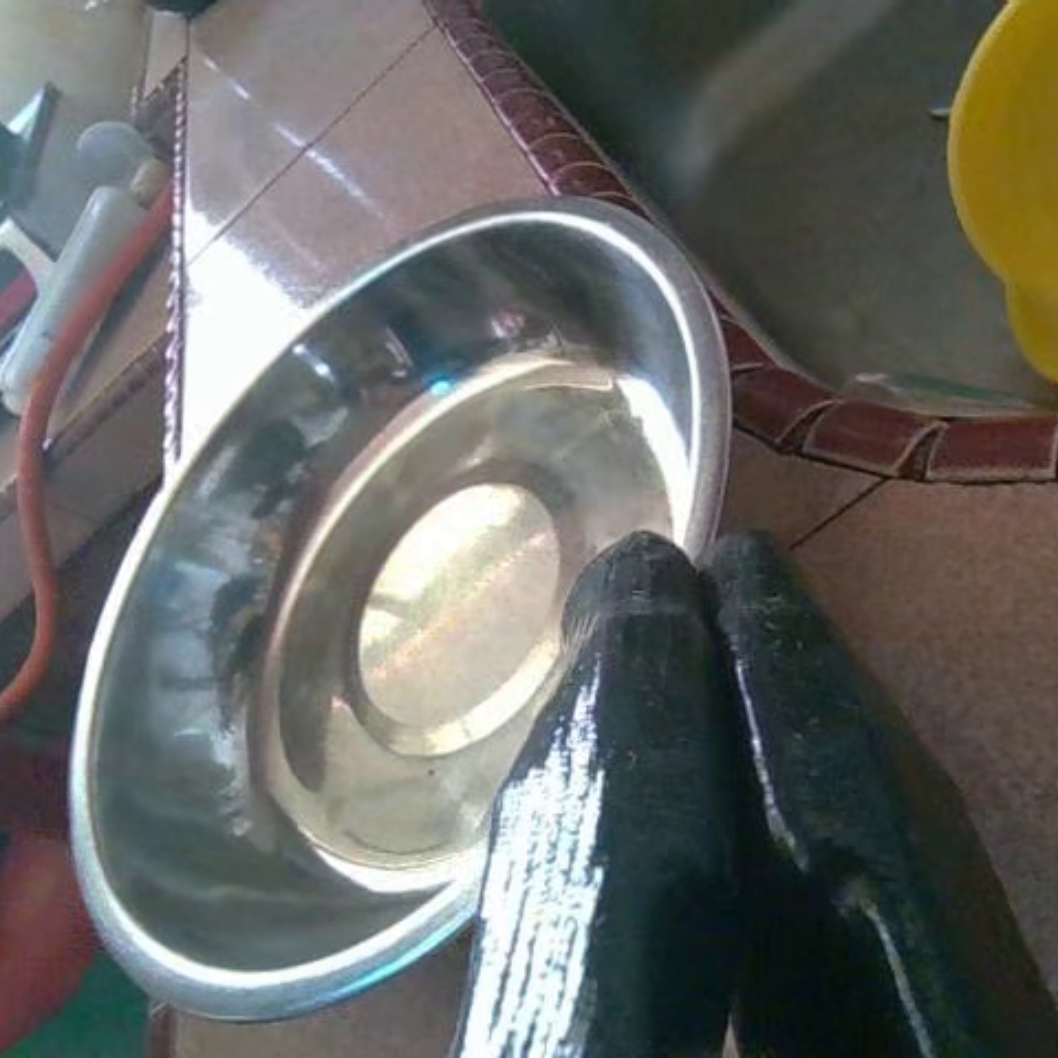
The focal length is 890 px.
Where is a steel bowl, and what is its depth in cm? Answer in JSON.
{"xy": [327, 651], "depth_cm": 19.8}
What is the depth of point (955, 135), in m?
0.259
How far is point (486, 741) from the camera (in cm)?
16.3
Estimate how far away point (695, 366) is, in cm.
13.2
